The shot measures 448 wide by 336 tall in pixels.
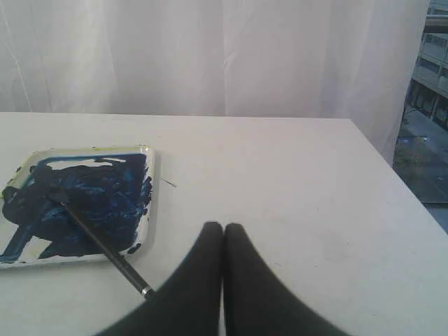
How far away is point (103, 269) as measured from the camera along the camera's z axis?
1.216 ft

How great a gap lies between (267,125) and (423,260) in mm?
400

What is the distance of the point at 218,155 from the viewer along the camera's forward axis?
615 millimetres

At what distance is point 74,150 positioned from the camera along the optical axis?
1.994 ft

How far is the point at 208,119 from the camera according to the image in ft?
2.457

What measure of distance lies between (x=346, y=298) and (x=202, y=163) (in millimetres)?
315

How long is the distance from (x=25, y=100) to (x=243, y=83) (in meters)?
0.483

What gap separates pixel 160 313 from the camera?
6.6 centimetres

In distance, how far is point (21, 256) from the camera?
0.384m

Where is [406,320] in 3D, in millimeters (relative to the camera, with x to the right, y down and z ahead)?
(165, 152, 313)

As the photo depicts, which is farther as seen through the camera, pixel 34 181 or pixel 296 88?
pixel 296 88

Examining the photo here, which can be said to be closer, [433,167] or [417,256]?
[417,256]

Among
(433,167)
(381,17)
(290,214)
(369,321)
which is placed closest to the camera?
(369,321)

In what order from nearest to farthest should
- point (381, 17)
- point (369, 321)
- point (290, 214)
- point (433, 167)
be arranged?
point (369, 321) < point (290, 214) < point (381, 17) < point (433, 167)

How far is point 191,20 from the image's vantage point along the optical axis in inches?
26.80

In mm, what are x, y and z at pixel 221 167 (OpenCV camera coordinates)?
(-3, 26, 573)

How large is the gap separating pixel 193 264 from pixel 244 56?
67.3cm

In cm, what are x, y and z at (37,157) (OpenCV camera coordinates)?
(-31.1, 1.0, 58.3)

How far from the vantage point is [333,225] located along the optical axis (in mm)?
431

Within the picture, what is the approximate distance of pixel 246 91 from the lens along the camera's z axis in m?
0.759

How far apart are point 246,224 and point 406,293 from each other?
18.3 cm

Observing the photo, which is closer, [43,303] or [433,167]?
[43,303]

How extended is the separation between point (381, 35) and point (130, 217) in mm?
597
